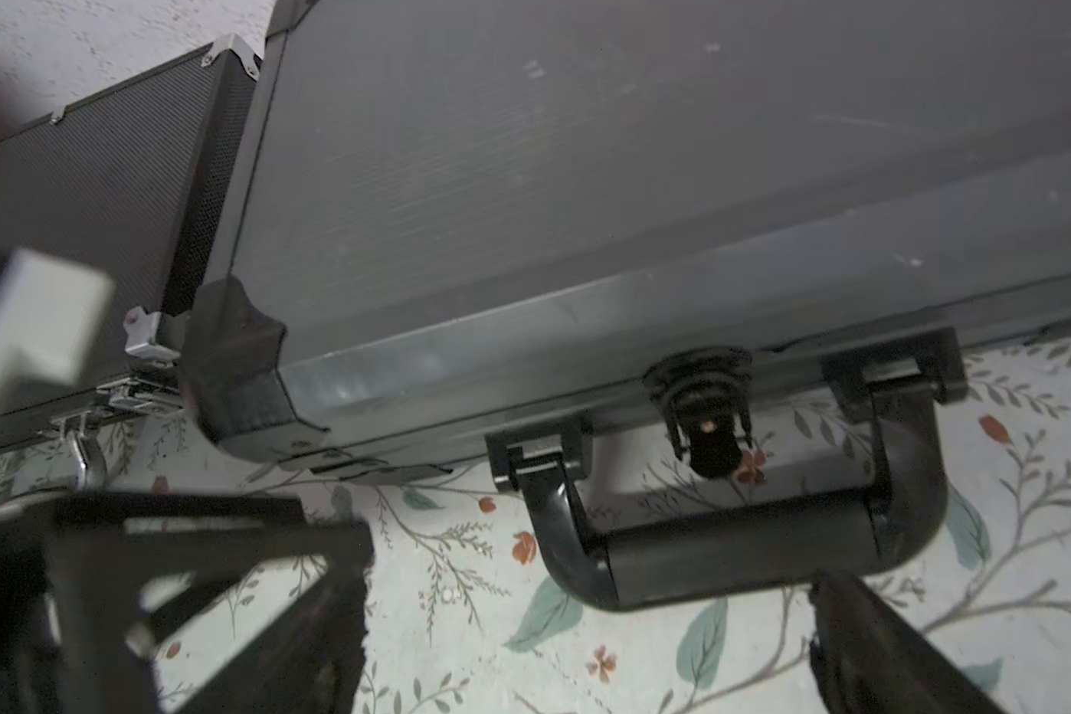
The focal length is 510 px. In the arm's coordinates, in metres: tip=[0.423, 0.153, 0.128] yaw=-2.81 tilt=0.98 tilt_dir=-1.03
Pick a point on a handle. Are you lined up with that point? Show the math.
Handle: at (859, 532)
Where the gripper would land, going straight down: (676, 601)
Gap right in the image ≈ 0.062 m
Gap up in the image ≈ 0.019 m
Image right, in the arm's axes = (cos(yaw), sin(yaw)) = (cos(-2.81), sin(-2.81)) = (-0.946, -0.326)
Image up, in the arm's axes = (-sin(yaw), cos(yaw)) = (0.326, -0.946)
Move = gap right * image right + gap up * image up = 0.062 * (-0.946, -0.326) + 0.019 * (0.326, -0.946) = (-0.052, -0.038) m
New position = tip + move = (0.423, 0.153) + (-0.052, -0.038) = (0.371, 0.115) m
Distance to move = sqrt((-0.052)^2 + (-0.038)^2) = 0.064 m
Lined up (within 0.02 m)? 0.064 >= 0.02, so no
